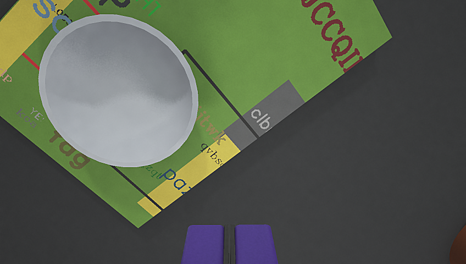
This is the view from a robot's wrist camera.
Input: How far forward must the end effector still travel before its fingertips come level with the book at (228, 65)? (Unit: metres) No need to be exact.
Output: 0.07 metres
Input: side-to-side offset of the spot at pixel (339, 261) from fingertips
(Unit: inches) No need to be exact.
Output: Right: 4 inches
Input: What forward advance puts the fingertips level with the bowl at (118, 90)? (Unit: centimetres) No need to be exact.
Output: 7 centimetres
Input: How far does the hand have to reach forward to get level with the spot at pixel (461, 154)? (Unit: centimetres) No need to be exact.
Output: 9 centimetres
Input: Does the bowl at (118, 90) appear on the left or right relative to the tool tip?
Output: Left
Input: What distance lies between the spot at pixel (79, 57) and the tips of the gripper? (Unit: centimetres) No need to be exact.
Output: 12 centimetres
